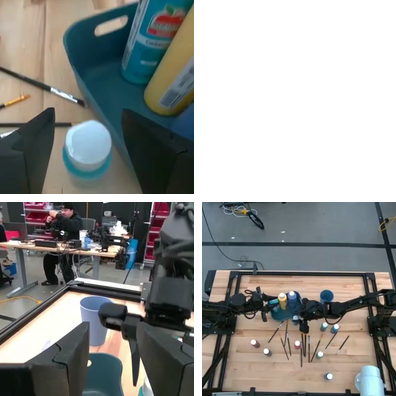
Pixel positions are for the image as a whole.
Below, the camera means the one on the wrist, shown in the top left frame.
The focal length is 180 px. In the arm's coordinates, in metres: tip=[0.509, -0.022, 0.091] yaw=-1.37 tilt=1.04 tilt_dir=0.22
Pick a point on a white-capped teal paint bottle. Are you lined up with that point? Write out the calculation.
White-capped teal paint bottle: at (87, 148)
Spot straight below the gripper: (91, 127)
Offset right in the image ≈ -0.003 m
Offset up in the image ≈ -0.015 m
Image right, in the arm's axes = (cos(yaw), sin(yaw)) = (cos(-1.37), sin(-1.37)) = (0.199, -0.980)
Image up, in the arm's axes = (-sin(yaw), cos(yaw)) = (0.980, 0.199)
Move = offset right · image right + offset up · image up = -0.003 · (0.199, -0.980) + (-0.015) · (0.980, 0.199) = (-0.015, 0.000) m
Goal = tip + move = (0.509, -0.022) + (-0.015, 0.000) = (0.494, -0.022) m
Distance to move = √((-0.015)² + 0.000²) = 0.015 m
Lined up (within 0.02 m)? 0.015 < 0.02, so yes
